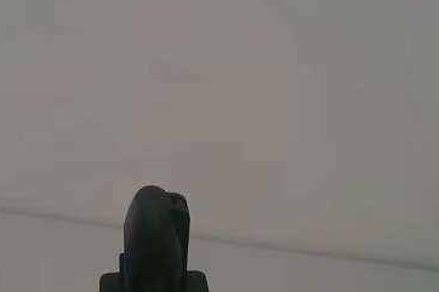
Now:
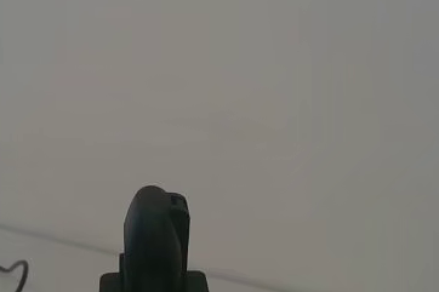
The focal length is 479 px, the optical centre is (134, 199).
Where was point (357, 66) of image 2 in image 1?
[306, 1]
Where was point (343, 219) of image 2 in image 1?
[291, 164]
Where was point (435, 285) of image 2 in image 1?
[377, 223]
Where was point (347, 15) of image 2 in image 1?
out of view
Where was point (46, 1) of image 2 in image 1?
out of view
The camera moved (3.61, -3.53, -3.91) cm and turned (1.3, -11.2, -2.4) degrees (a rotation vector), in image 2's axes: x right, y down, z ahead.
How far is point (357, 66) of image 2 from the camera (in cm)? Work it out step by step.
In image 1: (306, 1)
Lens distortion: small
Corrected for the turn = (306, 1) rotated by (-1.3, 11.2, 2.4) degrees = (428, 5)
Shift in x = 428 - 357 = 71 px
Pixels from centre = 428 - 134 = 294 px
Depth = (focal length * move right - pixels from centre * move ahead) / shift = (479 * 3.61 - 294 * (-3.91)) / 71 = (1729.19 - (-1149.54)) / 71 = 2878.73 / 71 = 40.5 cm
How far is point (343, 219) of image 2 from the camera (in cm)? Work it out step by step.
In image 1: (291, 164)
Lens distortion: small
Corrected for the turn = (291, 164) rotated by (-1.3, 11.2, 2.4) degrees = (404, 182)
Shift in x = 404 - 343 = 61 px
Pixels from centre = 404 - 134 = 270 px
Depth = (focal length * move right - pixels from centre * move ahead) / shift = (479 * 3.61 - 270 * (-3.91)) / 61 = (1729.19 - (-1055.7)) / 61 = 2784.89 / 61 = 45.7 cm
